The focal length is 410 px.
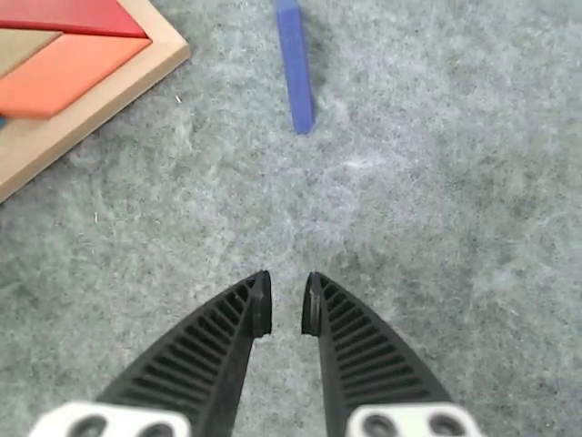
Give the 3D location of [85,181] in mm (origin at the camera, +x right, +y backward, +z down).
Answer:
(-88, -168, -15)

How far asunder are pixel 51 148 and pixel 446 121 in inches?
6.41

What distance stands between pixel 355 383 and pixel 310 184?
9.7cm

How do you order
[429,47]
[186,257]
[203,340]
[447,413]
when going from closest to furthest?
[447,413], [203,340], [186,257], [429,47]

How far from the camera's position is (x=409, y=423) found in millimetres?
74

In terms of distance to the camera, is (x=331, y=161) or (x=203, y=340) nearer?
(x=203, y=340)

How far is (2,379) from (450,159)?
19.8cm

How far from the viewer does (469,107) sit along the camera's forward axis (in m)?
0.18

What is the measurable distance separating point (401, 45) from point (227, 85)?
0.08 m

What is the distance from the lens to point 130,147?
17.1 centimetres

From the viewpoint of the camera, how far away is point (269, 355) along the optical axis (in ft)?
0.52

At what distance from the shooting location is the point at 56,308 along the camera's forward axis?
15.9 cm

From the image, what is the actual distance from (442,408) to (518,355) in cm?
10.6

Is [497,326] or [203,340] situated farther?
[497,326]

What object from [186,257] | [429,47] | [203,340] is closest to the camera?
[203,340]

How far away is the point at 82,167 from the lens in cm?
16.9

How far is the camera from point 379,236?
0.17 metres

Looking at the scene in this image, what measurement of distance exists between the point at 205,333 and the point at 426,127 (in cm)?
13.0

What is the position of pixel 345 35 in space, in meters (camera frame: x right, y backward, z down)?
(0.020, -0.185, -0.082)

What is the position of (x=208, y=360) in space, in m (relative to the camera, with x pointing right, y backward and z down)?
(-0.021, -0.094, 0.033)

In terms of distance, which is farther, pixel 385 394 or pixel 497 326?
pixel 497 326

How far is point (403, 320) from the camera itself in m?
0.16

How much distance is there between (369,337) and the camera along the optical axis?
10.2 cm
